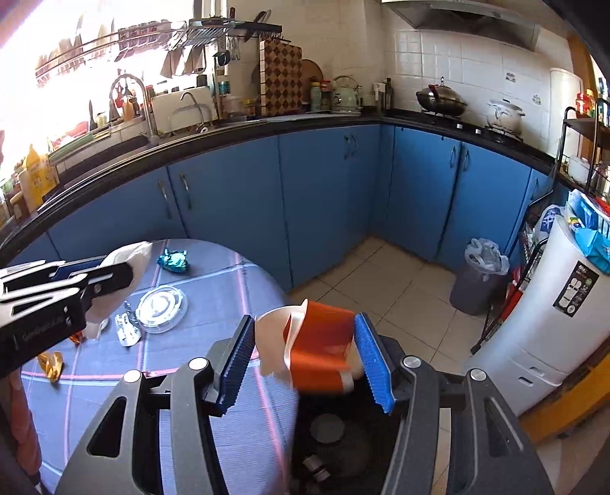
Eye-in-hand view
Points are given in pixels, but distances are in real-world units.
- point-to-point distance point [449, 85]–point [310, 378]: 1.809 m
- measured distance point [360, 210] to point [214, 422]: 1.238 m
- depth to point [310, 378]: 0.098 m
- 3D distance between point [467, 294] and point [352, 296]: 0.586 m
- point [449, 85] depth from viewpoint: 1.022 m
